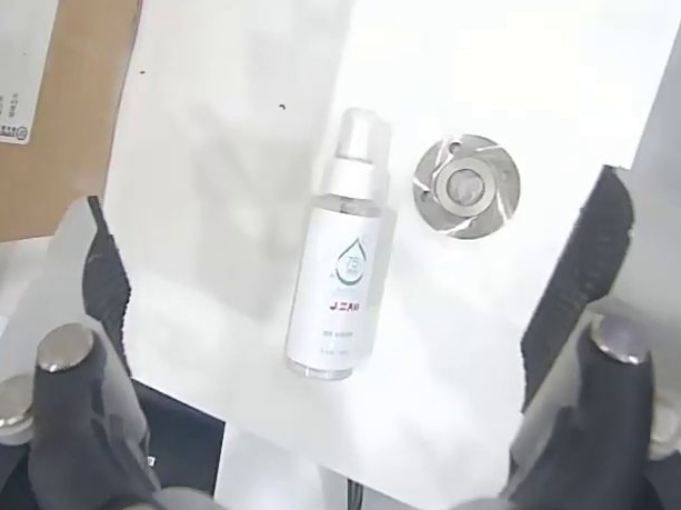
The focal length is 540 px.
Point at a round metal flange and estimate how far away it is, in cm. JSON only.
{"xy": [467, 181], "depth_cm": 29.2}
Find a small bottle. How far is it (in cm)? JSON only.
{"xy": [343, 230], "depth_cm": 27.1}
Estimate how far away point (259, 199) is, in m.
0.323
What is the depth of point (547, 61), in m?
0.280
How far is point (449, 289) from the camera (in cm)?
29.5
